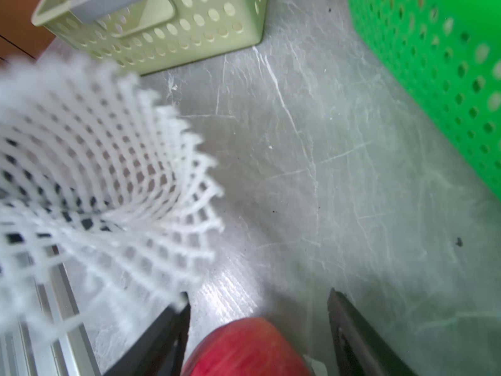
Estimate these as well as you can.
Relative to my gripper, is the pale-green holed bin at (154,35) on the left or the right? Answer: Left.
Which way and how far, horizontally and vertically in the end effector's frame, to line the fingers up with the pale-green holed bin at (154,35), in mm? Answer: Left 101 mm, then up 115 mm.
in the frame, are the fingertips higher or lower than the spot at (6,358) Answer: Higher.
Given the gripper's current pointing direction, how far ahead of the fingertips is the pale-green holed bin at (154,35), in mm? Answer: About 170 mm.
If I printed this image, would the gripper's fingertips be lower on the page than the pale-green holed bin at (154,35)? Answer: Yes.
